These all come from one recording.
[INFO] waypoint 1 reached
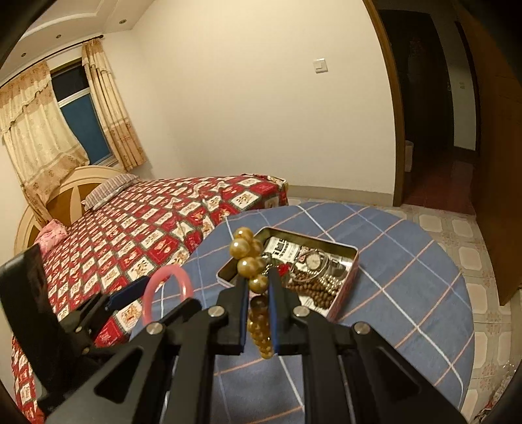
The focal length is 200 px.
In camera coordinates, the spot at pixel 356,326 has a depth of 60 millimetres.
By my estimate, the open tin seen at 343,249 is 305 millimetres from the camera.
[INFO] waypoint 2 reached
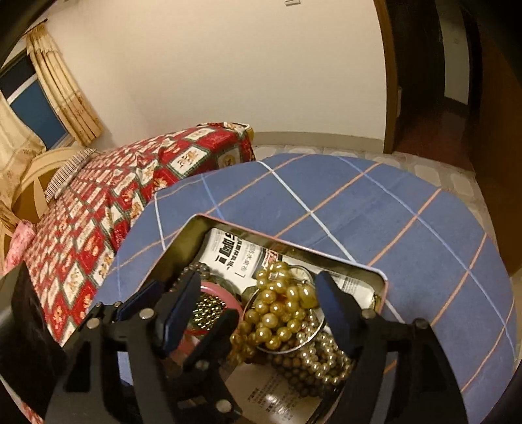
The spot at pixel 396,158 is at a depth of 1024 millimetres.
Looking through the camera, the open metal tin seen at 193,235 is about 218 millimetres away.
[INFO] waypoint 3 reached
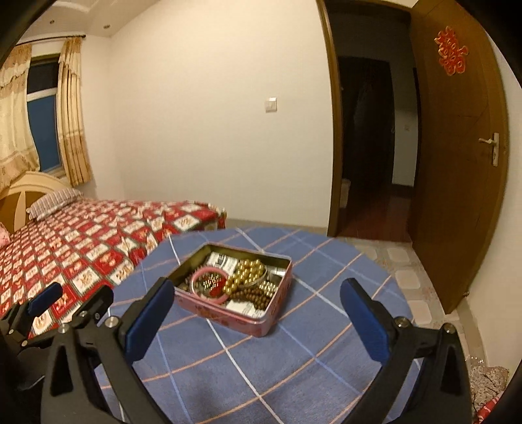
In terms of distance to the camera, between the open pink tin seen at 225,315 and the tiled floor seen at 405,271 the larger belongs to the tiled floor.
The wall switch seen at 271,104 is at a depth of 1250 millimetres.
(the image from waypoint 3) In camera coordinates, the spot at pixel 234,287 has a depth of 324 millimetres.
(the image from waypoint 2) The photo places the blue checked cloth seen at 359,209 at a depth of 198 millimetres.
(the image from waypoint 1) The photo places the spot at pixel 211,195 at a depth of 715 millimetres.
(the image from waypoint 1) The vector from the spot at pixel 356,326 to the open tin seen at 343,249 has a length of 268 millimetres.
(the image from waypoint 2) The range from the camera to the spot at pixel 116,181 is 495 millimetres.
